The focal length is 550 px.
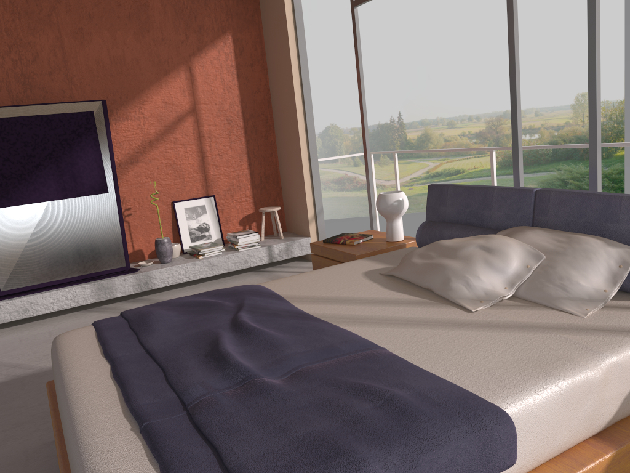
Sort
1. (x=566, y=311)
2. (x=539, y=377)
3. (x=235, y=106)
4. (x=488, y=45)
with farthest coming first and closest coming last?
(x=488, y=45) > (x=235, y=106) > (x=566, y=311) > (x=539, y=377)

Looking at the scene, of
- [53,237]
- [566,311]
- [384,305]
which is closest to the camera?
[566,311]

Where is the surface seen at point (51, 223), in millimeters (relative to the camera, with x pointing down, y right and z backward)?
(-115, -2284, -4726)

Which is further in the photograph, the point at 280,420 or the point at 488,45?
the point at 488,45

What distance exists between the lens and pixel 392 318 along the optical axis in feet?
7.53

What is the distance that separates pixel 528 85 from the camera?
2072 centimetres

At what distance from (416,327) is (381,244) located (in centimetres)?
163

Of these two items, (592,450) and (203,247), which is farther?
(203,247)

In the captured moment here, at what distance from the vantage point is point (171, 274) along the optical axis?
5.17m

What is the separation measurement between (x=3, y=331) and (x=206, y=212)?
218cm

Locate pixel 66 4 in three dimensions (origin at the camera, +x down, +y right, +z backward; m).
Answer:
(-2.12, -2.28, -4.99)

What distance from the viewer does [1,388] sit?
3.45 meters

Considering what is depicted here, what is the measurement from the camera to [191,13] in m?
5.54

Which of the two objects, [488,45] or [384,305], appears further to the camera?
[488,45]

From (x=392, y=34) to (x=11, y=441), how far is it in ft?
68.8

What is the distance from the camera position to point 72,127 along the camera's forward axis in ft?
15.6

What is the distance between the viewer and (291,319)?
235 cm

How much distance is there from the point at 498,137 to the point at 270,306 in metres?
20.5

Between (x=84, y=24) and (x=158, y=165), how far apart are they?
145cm

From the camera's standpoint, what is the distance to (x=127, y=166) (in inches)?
213

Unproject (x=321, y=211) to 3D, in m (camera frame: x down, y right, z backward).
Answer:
(-0.27, 0.07, -5.85)

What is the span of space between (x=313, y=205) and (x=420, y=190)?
55.9 ft

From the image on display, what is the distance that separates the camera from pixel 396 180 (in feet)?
19.0
